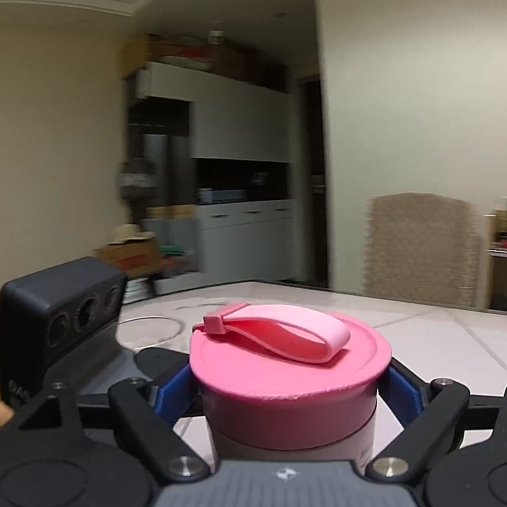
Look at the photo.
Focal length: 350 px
Which is it for the woven cover at x=422, y=238 to reach the pink cap at x=285, y=376: farther from the camera, or closer to it?
A. closer
B. farther
-> A. closer
Please say whether the pink cap at x=285, y=376 appears left or right of the woven cover at x=422, y=238 in the photo.
A. right
B. left
-> B. left
Direction in the image for moving the pink cap at x=285, y=376 to the woven cover at x=422, y=238? Choose up or down.
A. up
B. down
-> A. up
Is the pink cap at x=285, y=376 narrow enough to fit between gripper fingers that open to 3cm?
A. No
B. Yes
-> A. No
